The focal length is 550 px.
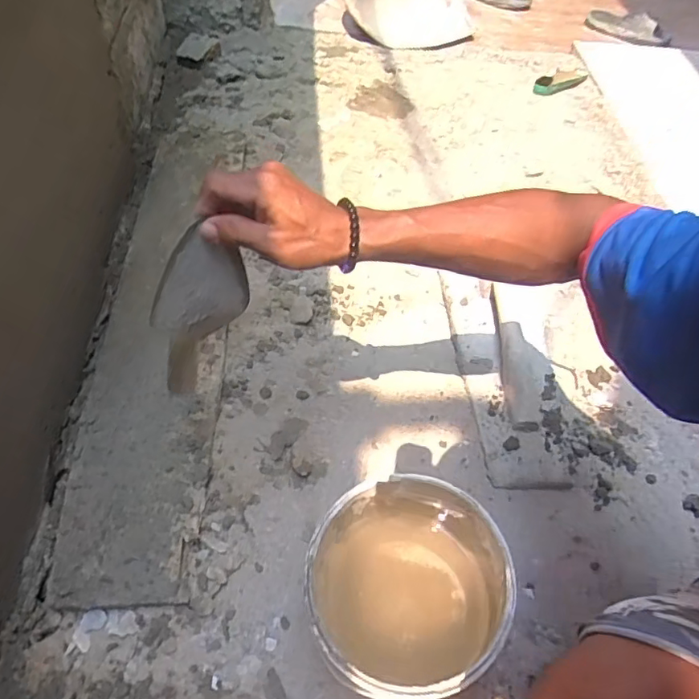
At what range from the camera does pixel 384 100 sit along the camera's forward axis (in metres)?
1.352

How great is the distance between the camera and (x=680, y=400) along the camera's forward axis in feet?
1.231

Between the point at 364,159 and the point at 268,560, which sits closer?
the point at 268,560

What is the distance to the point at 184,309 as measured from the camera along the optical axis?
48.1 centimetres

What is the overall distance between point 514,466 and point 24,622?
0.595 meters

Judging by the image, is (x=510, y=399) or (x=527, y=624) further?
(x=510, y=399)

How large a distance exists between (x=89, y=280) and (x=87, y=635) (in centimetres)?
50.6

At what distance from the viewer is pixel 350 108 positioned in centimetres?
128.8

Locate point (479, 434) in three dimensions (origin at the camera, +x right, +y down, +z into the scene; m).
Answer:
(0.182, 0.118, 0.761)

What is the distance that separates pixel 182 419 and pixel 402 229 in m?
0.439

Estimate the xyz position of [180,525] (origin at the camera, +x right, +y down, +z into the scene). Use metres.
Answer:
(-0.199, 0.208, 0.650)

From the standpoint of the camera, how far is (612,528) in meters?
0.699

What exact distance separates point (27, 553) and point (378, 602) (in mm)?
400

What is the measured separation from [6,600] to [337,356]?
0.494m

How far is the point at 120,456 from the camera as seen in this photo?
69.6 cm

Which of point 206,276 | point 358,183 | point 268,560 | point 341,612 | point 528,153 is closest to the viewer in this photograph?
point 206,276

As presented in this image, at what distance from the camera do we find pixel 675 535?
697 mm

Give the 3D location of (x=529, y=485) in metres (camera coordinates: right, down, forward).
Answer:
(0.238, 0.180, 0.717)

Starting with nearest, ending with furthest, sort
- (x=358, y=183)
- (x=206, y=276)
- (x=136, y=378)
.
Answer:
(x=206, y=276) → (x=136, y=378) → (x=358, y=183)

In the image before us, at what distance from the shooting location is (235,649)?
1.982 feet

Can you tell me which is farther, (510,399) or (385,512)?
(510,399)

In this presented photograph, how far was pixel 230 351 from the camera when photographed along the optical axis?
814mm

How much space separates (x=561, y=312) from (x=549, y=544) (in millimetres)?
399
